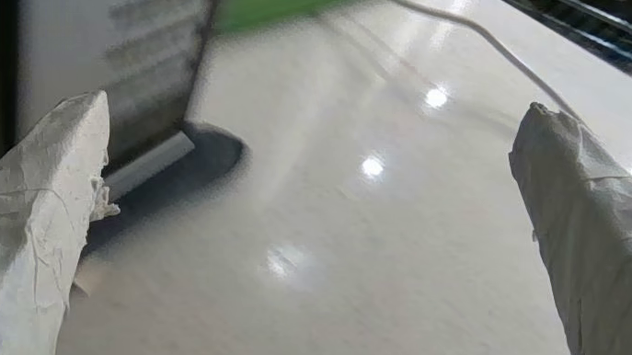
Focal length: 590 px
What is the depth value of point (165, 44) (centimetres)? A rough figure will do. It's roughly 25 cm from the lens.
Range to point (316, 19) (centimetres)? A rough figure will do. It's about 54 cm away.
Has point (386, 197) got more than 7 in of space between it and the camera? yes
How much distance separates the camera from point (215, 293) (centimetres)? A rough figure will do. Close to 32 cm.
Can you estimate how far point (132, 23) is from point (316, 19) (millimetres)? ~340 mm
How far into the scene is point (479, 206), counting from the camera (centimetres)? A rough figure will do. I'd say 45 cm.
